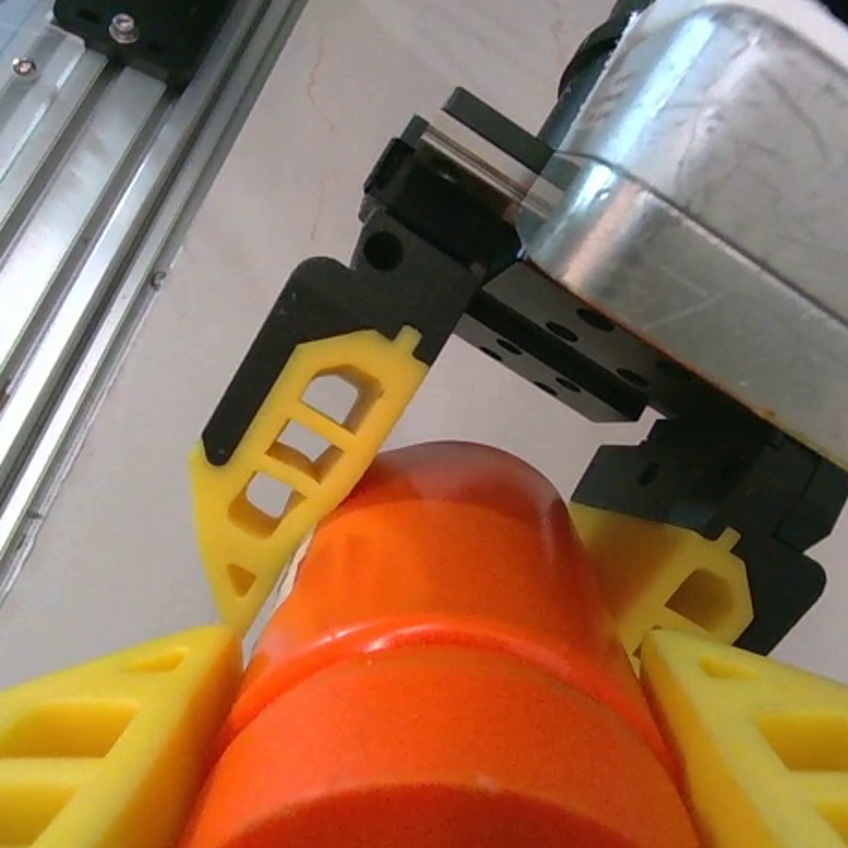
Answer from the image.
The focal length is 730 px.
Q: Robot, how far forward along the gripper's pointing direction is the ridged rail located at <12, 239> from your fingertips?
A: 0.245 m
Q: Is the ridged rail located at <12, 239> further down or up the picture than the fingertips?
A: Up
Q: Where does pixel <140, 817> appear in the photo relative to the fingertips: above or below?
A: Below
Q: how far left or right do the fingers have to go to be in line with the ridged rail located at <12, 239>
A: Left: 0.188 m
